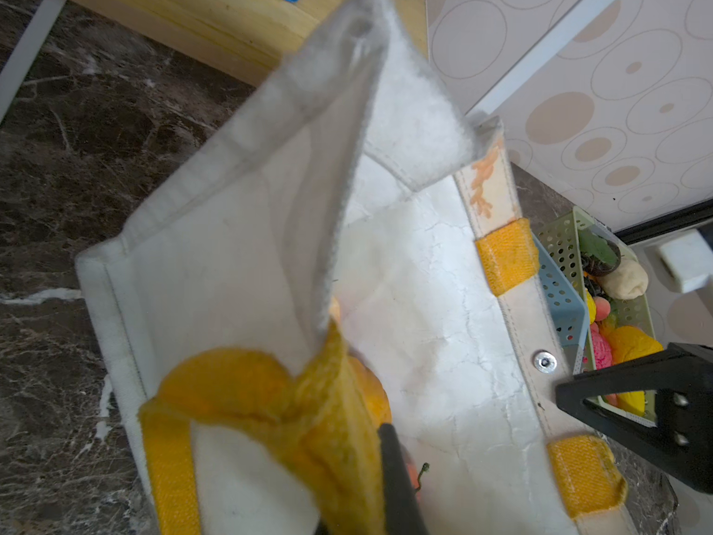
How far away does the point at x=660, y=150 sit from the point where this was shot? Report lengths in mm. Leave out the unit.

561

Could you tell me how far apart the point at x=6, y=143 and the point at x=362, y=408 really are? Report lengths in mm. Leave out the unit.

330

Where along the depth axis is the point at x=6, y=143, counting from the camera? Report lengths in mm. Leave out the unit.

241

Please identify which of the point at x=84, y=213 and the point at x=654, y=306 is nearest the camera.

point at x=84, y=213

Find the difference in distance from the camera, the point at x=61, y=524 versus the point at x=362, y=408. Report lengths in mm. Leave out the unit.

119

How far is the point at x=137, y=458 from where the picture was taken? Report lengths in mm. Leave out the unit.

224

